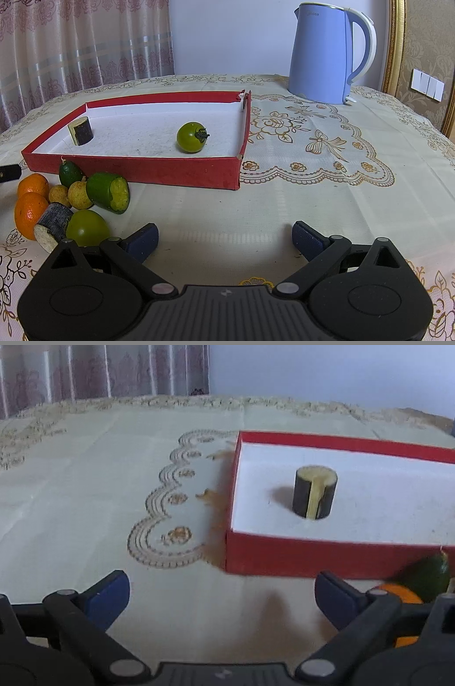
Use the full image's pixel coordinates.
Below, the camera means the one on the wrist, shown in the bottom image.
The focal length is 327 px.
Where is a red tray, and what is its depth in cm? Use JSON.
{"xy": [385, 558], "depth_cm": 18.7}
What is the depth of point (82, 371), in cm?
87.3
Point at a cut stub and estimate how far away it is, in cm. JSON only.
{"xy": [315, 492], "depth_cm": 24.8}
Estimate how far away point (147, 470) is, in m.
0.34
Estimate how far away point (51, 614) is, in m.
0.08
